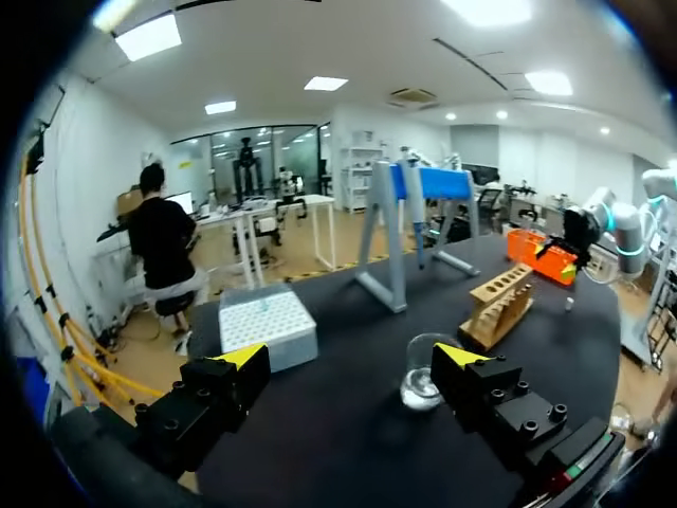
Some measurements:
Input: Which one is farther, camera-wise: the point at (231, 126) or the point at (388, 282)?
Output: point at (231, 126)
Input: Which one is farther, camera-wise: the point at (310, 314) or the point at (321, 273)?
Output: point at (321, 273)
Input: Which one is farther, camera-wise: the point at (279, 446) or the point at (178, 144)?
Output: point at (178, 144)
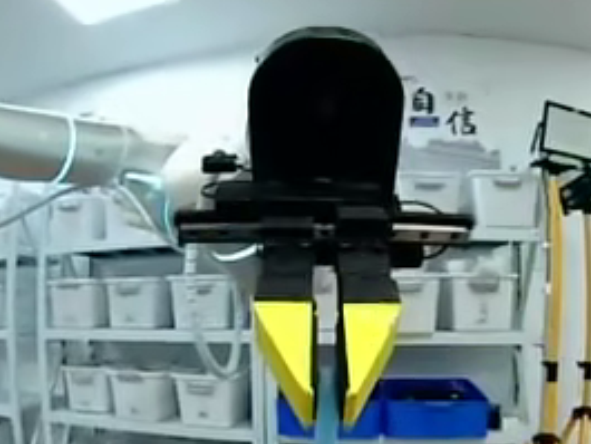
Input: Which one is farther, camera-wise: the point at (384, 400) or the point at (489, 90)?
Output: point at (489, 90)
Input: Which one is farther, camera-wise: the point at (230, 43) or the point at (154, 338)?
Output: point at (230, 43)
